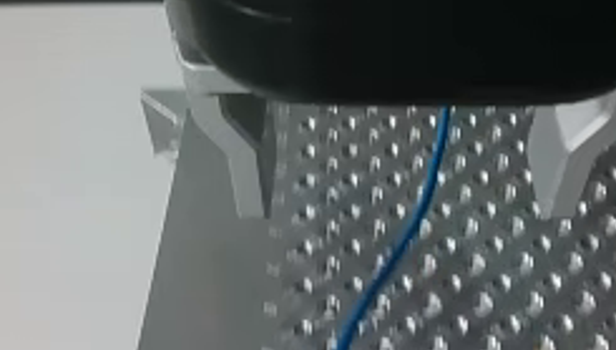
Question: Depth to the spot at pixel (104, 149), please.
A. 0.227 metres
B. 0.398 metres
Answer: B. 0.398 metres

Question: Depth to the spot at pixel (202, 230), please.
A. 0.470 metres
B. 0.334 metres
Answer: B. 0.334 metres

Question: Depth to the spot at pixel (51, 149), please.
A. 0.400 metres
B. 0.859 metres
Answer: A. 0.400 metres

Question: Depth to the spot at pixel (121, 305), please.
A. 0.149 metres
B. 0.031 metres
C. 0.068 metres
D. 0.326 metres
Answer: D. 0.326 metres

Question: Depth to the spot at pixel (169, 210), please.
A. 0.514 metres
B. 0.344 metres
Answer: B. 0.344 metres

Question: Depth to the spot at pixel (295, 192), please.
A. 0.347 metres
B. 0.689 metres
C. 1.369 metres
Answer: A. 0.347 metres

